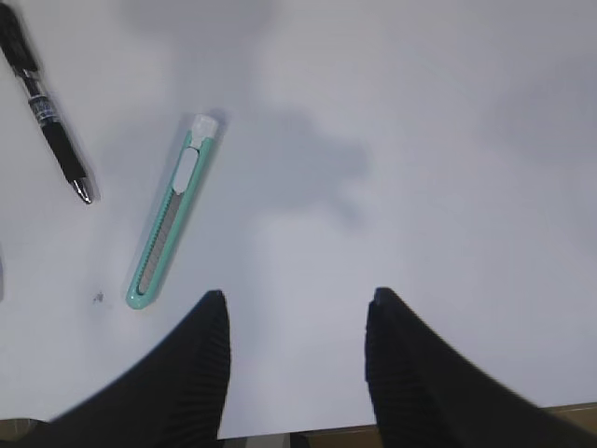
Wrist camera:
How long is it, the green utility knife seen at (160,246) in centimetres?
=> About 12.7 cm.
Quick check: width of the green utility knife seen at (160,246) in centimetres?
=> 1.7 cm wide.
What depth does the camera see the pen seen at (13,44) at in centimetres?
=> The camera is 28.4 cm from the pen seen at (13,44).
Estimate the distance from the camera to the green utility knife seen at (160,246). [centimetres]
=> 28.9 cm or so.
